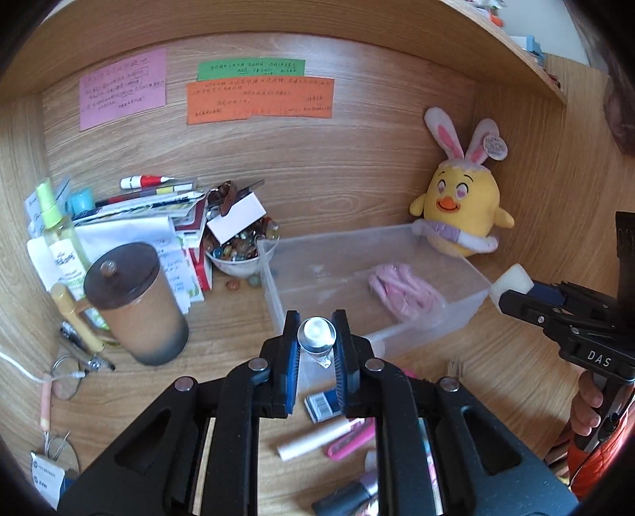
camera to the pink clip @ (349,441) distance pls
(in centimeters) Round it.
Approximately 17 centimeters.
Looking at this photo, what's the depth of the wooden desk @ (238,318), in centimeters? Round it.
Approximately 29 centimeters.
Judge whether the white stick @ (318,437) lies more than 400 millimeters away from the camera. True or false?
False.
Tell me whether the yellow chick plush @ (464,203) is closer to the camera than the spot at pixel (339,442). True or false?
False.
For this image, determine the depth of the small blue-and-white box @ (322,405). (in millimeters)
Approximately 199 millimeters.
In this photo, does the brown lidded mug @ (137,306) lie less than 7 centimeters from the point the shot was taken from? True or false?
False.
